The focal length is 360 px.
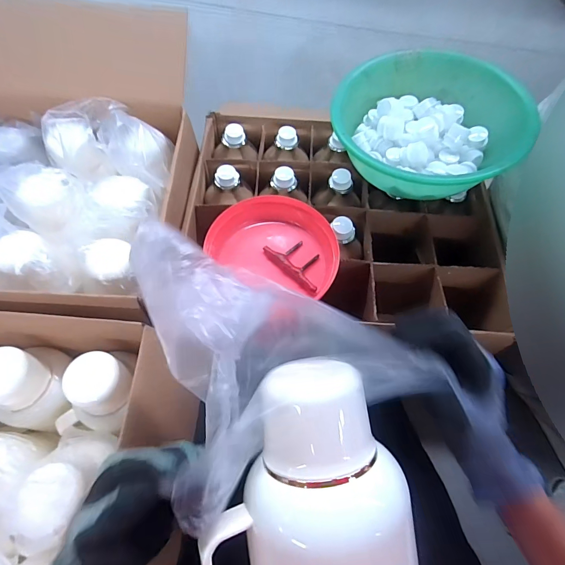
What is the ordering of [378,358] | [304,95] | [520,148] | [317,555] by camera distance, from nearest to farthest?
[317,555]
[378,358]
[520,148]
[304,95]

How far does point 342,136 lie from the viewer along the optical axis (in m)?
0.639

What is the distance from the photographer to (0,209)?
57.9 cm

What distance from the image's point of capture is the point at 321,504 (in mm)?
256

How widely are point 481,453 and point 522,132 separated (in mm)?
588

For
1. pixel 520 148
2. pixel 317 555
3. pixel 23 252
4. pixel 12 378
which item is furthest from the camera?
pixel 520 148

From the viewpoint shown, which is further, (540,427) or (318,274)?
(540,427)

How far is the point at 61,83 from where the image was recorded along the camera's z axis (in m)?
1.069

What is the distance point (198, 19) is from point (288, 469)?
64.68 inches

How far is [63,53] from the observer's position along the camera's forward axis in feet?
3.409

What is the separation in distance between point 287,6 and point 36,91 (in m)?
1.072

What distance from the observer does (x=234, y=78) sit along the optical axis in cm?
142.9

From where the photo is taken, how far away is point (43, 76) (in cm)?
103.5

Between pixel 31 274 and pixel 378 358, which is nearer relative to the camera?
pixel 378 358

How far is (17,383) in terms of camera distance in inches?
20.09

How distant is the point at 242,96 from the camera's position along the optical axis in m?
1.404

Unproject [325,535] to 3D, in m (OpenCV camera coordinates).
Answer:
(0.030, 0.179, 0.251)

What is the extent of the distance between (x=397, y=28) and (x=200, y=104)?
87.5cm

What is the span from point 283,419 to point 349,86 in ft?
2.146

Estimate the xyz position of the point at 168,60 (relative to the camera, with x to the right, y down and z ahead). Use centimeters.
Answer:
(-38.2, -74.7, 119.4)

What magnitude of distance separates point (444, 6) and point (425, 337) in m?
1.872

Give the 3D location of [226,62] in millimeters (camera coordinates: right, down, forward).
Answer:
(-227, -894, 1440)

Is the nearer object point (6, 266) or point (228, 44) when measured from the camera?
point (6, 266)
